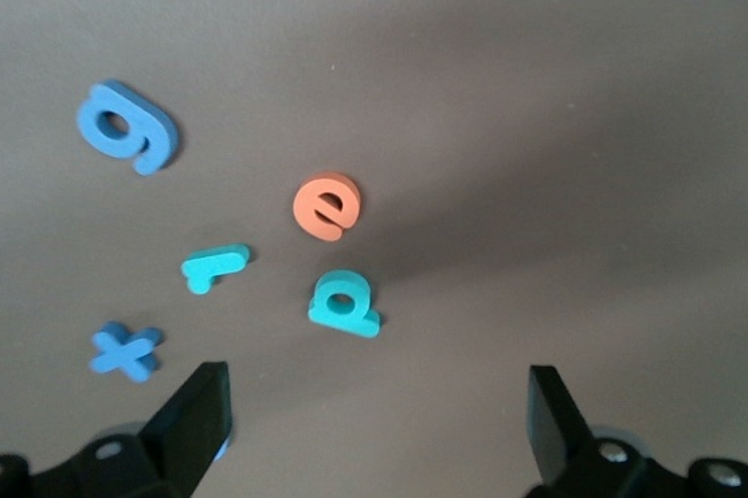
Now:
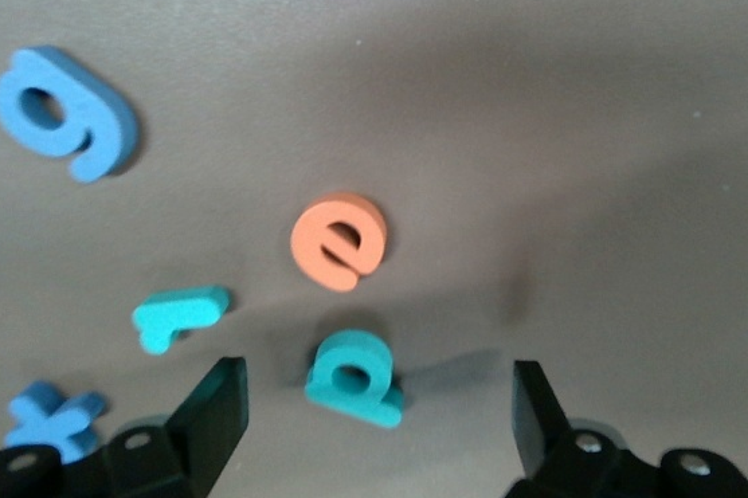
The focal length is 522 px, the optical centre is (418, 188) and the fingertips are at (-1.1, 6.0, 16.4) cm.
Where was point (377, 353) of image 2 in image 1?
[359, 285]
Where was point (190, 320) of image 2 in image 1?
[223, 268]
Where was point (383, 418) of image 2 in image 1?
[365, 330]
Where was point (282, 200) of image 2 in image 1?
[285, 178]
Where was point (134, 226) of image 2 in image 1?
[179, 203]
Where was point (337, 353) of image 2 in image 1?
[330, 286]
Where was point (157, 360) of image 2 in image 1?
[200, 299]
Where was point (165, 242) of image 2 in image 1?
[202, 214]
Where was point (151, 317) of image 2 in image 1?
[194, 268]
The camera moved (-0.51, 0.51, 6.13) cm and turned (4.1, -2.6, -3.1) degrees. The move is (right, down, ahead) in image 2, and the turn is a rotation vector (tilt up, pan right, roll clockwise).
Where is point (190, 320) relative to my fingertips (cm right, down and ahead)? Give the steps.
Match in image 1: (223, 268)
Lens distortion: small
Without the rotation = (223, 268) rotated by (-4.1, 2.6, 3.1) degrees = (242, 295)
Disparity in x = 242 − 190 = 52 px
Pixels from centre = 242 − 418 = -176 px
Depth = (focal length × move right − pixels from centre × move ahead) / disparity = (522 × (-0.51) − (-176) × 6.13) / 52 = (-266.22 − (-1078.88)) / 52 = 812.66 / 52 = 15.6 cm
Right of the camera = (x − centre x) × depth / focal length = (190 − 418) × 15.6 / 522 = -6.8 cm
Down from the camera = (y − centre y) × depth / focal length = (320 − 188) × 15.6 / 522 = 3.9 cm
From the fingertips = (right, down, depth) − fingertips = (-6.8, 3.9, 15.6) − (-1.1, 6.0, 16.4) = (-5.7, -2.1, -0.8) cm
Between the fingers? no
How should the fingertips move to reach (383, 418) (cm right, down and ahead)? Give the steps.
Match in image 1: (365, 330)
Lens distortion: small
Without the rotation = (365, 330) rotated by (-4.1, 2.6, 3.1) degrees = (379, 368)
Disparity in y = 368 − 418 = -50 px
Pixels from centre = 368 − 188 = 180 px
Depth = (focal length × move down − pixels from centre × move ahead) / disparity = (522 × 0.51 − 180 × 6.13) / (-50) = (266.22 − 1103.4) / (-50) = -837.18 / (-50) = 16.7 cm
Right of the camera = (x − centre x) × depth / focal length = (383 − 418) × 16.7 / 522 = -1.1 cm
Down from the camera = (y − centre y) × depth / focal length = (418 − 188) × 16.7 / 522 = 7.4 cm
From the fingertips = (right, down, depth) − fingertips = (-1.1, 7.4, 16.7) − (-1.1, 6.0, 16.4) = (0.0, 1.4, 0.3) cm
Between the fingers? maybe
